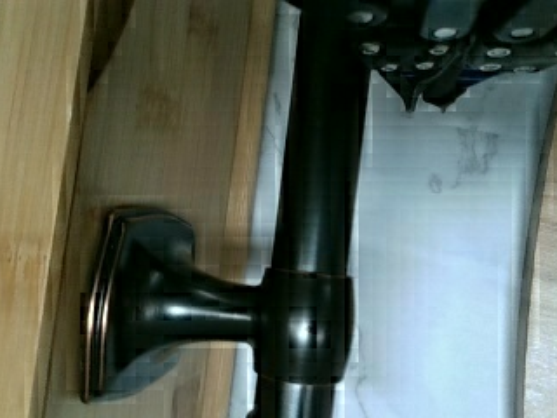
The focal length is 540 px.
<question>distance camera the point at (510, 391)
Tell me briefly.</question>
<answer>It's about 19.7 centimetres away.</answer>
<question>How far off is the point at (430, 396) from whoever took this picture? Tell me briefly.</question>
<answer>It's about 20.6 centimetres away.</answer>
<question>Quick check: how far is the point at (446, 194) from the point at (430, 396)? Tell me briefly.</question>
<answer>Roughly 7.9 centimetres in a straight line.</answer>
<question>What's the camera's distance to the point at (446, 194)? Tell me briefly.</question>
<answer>Roughly 20.8 centimetres from the viewpoint.</answer>
